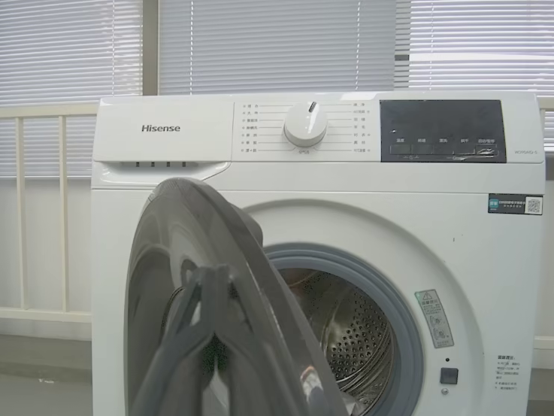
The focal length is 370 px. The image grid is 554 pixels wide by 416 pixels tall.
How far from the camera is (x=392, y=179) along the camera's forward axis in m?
0.48

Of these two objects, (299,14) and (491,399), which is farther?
(299,14)

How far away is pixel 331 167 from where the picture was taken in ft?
1.56

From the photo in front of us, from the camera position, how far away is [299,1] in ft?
3.83

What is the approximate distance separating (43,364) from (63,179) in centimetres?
62.7

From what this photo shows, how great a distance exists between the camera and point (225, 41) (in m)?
1.17

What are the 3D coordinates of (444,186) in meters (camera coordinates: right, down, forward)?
(0.205, -0.025, 0.479)

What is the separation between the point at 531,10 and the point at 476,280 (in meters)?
1.14

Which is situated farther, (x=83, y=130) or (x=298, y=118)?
(x=83, y=130)

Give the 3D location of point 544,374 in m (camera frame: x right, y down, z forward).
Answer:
(0.948, 0.592, 1.386)

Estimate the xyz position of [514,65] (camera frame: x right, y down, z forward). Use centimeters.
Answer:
(73.5, -44.4, 121.7)

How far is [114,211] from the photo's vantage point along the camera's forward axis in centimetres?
47.9

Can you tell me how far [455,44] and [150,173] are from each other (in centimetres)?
112.0

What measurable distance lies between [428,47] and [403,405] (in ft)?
3.52

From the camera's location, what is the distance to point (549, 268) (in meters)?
1.35

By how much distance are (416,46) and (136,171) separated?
105.2cm

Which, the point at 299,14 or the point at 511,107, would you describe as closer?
the point at 511,107

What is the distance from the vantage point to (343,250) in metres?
0.50

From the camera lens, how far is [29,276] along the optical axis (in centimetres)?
113.9

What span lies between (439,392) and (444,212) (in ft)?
0.79

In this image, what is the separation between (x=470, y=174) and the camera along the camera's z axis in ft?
1.57
